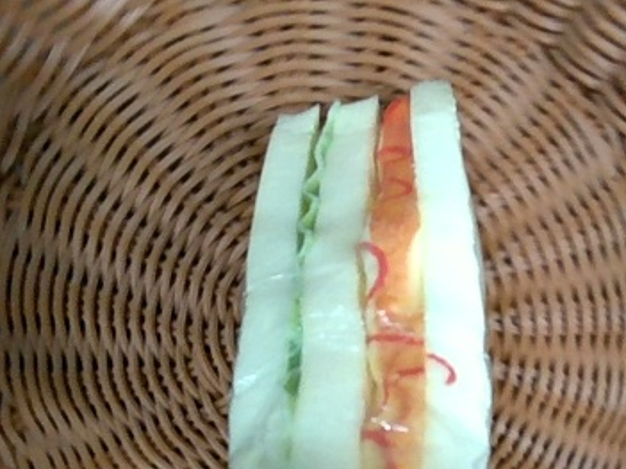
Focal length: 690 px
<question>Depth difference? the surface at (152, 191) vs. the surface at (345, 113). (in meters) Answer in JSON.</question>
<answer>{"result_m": 0.039}</answer>
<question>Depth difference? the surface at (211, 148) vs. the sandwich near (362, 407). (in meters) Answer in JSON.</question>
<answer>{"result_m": 0.095}</answer>
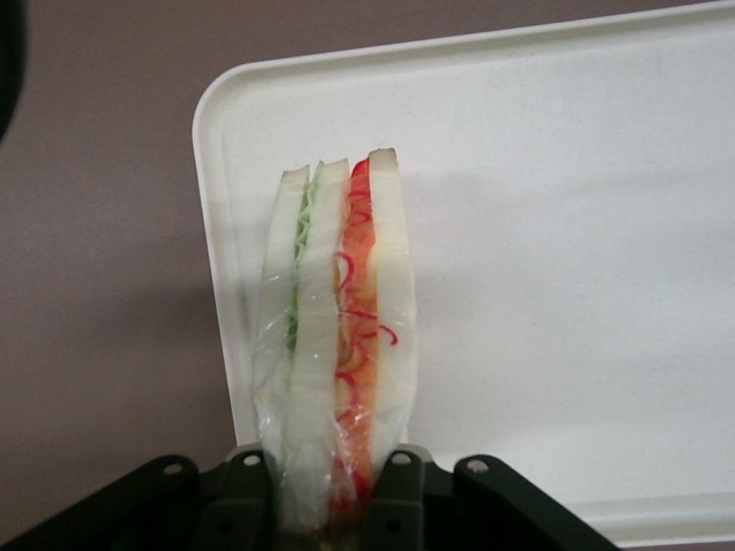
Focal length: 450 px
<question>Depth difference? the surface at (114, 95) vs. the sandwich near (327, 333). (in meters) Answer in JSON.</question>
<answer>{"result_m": 0.109}</answer>
